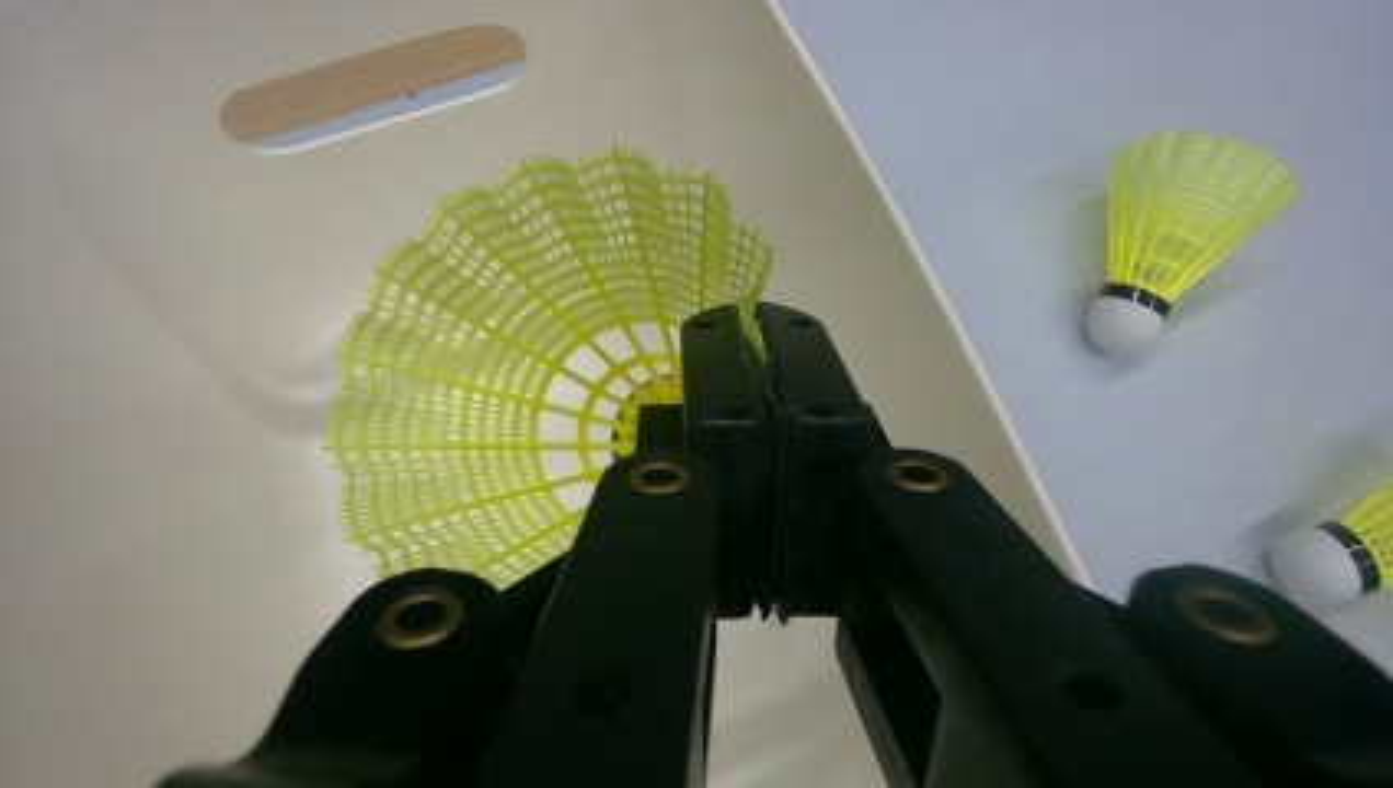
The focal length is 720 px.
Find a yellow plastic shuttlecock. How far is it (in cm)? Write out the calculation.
Location: (1200, 188)
Edges: (1111, 178), (1204, 271)
Size in pixels = sqrt((1204 - 1111)^2 + (271 - 178)^2) = 132 px
Physical size ≈ 5.1 cm
Distance = focal length * physical size / size in pixels = 720 * 5.1 / 132 = 27.8 cm
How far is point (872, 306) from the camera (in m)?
0.30
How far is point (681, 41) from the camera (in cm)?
20.4
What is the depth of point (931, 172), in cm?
31.9
